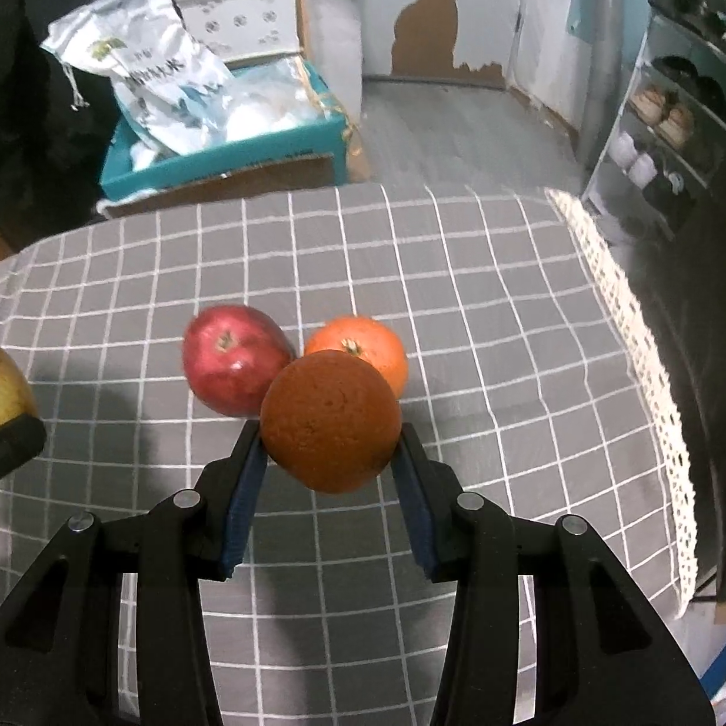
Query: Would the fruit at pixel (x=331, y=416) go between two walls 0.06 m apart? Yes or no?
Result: Yes
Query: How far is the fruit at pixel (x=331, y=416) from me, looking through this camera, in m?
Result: 0.095 m
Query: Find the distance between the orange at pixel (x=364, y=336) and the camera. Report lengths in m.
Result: 0.202 m
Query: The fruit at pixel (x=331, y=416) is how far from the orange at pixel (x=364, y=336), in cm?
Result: 11.1 cm
